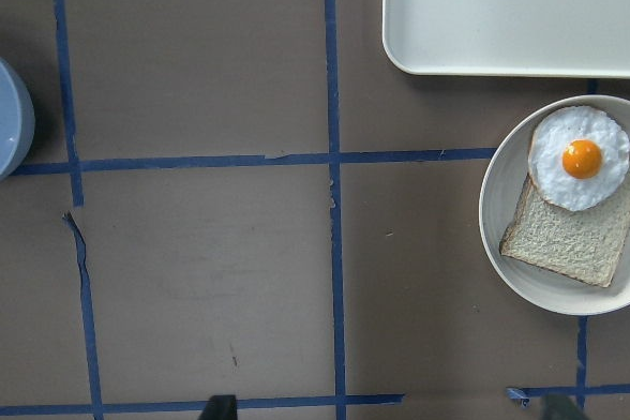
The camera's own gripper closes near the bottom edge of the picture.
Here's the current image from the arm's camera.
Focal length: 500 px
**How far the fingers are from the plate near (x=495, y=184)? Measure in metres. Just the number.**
0.337

